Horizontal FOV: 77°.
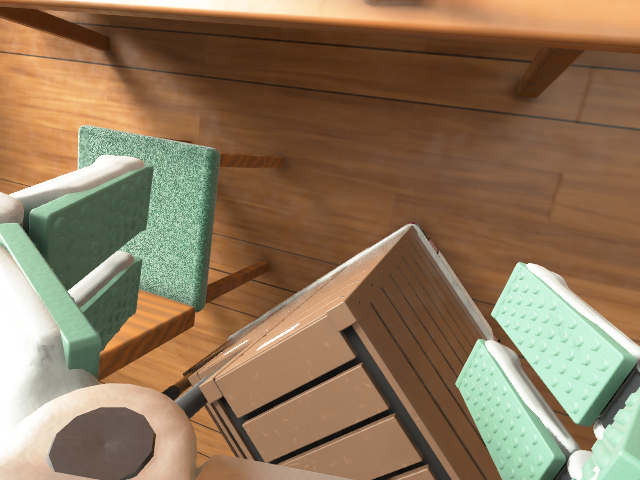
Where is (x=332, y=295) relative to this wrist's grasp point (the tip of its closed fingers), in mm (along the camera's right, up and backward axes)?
(19, -73, -505)

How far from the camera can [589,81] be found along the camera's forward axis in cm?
106.0

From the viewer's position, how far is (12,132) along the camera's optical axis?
1.796 m

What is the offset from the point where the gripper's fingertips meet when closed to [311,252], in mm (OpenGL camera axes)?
(-31, -29, -1279)

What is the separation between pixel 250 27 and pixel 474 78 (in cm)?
75.0

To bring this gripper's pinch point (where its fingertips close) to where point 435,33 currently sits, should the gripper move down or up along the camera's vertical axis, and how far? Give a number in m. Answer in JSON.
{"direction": "up", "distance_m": 0.276}

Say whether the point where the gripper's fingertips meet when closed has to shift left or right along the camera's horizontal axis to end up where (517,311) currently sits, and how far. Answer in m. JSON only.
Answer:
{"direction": "right", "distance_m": 0.058}

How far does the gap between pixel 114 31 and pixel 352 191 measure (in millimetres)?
1117

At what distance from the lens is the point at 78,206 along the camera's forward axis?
0.261 ft

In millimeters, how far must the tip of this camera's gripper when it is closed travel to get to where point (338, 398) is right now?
408

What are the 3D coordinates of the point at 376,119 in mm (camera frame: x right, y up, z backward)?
(178, 380, -1259)

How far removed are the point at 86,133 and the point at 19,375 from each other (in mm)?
1232

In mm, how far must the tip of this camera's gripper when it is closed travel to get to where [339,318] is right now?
354

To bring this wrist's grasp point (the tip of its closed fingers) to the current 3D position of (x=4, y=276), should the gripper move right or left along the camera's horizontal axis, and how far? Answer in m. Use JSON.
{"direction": "left", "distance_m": 0.043}

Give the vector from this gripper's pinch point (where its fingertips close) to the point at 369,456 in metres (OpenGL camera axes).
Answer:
(0.060, -0.252, -0.363)

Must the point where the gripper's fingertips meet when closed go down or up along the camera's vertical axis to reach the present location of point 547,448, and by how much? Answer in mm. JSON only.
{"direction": "down", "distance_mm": 36}

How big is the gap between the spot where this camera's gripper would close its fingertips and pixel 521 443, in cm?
6.9

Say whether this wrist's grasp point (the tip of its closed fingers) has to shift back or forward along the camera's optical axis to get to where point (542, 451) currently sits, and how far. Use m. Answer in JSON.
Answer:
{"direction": "back", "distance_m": 0.030}

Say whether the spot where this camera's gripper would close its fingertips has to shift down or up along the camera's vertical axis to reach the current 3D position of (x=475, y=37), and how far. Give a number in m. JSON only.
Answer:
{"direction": "up", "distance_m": 0.265}

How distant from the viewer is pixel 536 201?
1.148 metres
